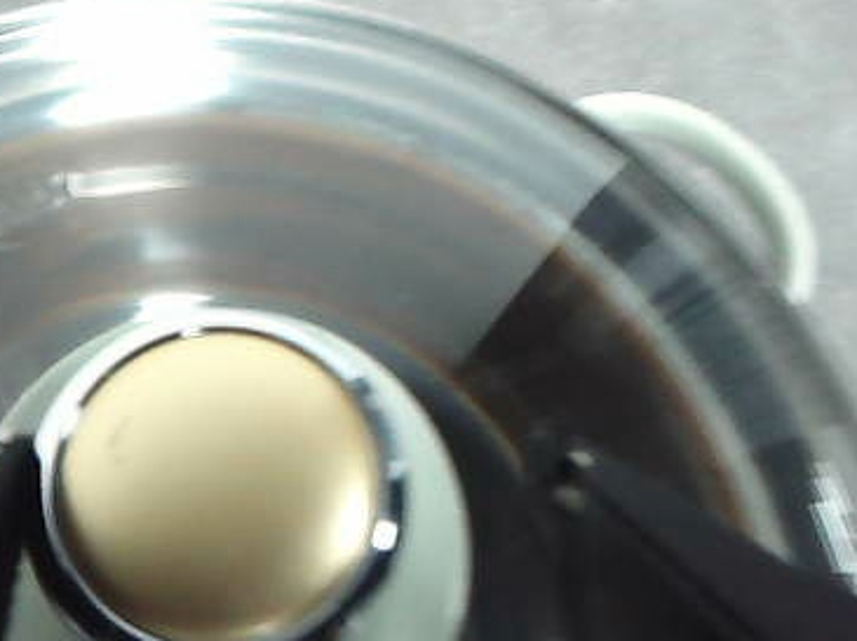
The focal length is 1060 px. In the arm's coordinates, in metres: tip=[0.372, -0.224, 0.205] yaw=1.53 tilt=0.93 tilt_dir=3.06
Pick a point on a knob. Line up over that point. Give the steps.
Knob: at (221, 494)
Spot straight below the gripper: (282, 463)
Error right in the image ≈ -0.008 m
Error up in the image ≈ -0.005 m
Image right, in the arm's axes = (cos(yaw), sin(yaw)) = (cos(1.53), sin(1.53)) = (0.041, 0.999)
Image up, in the arm's axes = (-sin(yaw), cos(yaw)) = (-0.999, 0.041)
Move = error right × image right + error up × image up = -0.008 × (0.041, 0.999) + (-0.005) × (-0.999, 0.041) = (0.005, -0.008) m
Goal = tip + move = (0.372, -0.224) + (0.005, -0.008) = (0.377, -0.232) m
Length of the move = √(0.005² + (-0.008)²) = 0.009 m
Lined up before moving (within 0.02 m)? 0.009 < 0.02, so yes
